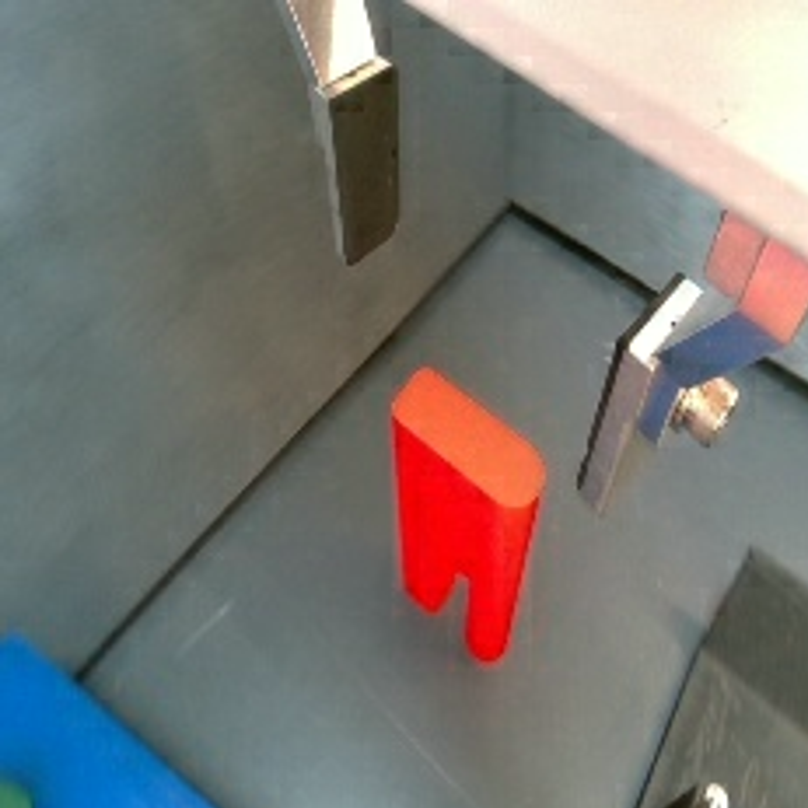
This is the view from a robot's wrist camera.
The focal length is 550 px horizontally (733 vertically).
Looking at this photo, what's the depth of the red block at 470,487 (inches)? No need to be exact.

roughly 7 inches

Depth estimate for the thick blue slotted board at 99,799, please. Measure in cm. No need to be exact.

roughly 17 centimetres

